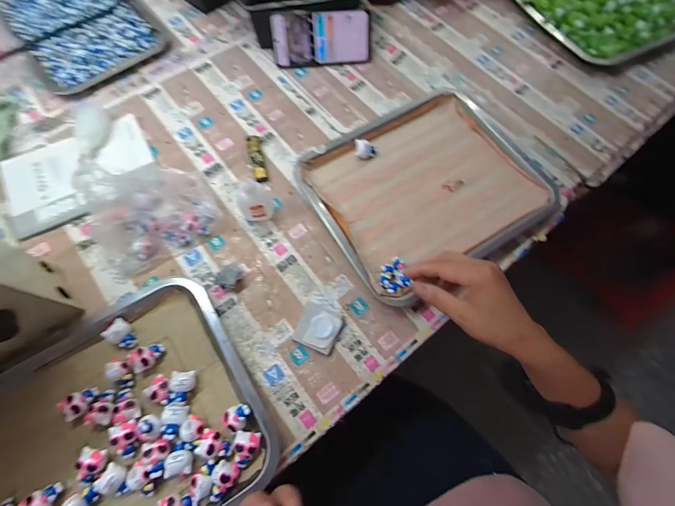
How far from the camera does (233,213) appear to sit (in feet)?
1.560

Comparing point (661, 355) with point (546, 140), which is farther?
point (661, 355)

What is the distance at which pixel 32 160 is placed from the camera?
0.491 m

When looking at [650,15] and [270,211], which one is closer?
[270,211]

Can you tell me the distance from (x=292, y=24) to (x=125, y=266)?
1.481 ft

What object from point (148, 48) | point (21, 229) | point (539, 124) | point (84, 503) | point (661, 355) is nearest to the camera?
point (84, 503)

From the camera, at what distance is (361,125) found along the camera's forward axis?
52.7 centimetres

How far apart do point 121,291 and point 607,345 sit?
1.378 metres

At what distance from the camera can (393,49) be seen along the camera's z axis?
588 mm

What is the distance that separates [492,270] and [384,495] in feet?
1.322

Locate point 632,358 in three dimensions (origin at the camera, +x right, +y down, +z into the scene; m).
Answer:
(0.933, 0.333, 1.049)

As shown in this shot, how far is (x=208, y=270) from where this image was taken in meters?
0.441

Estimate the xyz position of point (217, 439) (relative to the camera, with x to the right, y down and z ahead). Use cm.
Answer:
(-12.6, 19.7, 35.2)

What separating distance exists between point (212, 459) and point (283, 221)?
293 mm

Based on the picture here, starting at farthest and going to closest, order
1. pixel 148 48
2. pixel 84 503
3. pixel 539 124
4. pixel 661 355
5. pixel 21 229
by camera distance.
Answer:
pixel 661 355
pixel 148 48
pixel 539 124
pixel 21 229
pixel 84 503

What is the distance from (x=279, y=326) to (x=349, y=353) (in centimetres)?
9.3

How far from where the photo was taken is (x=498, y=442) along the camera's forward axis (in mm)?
1012

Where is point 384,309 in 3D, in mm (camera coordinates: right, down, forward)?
(61, 73, 430)

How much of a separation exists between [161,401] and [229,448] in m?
0.092

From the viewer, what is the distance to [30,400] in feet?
1.223

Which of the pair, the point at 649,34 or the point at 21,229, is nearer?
the point at 21,229

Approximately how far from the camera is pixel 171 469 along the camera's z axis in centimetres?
34.1

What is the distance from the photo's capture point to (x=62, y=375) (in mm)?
384
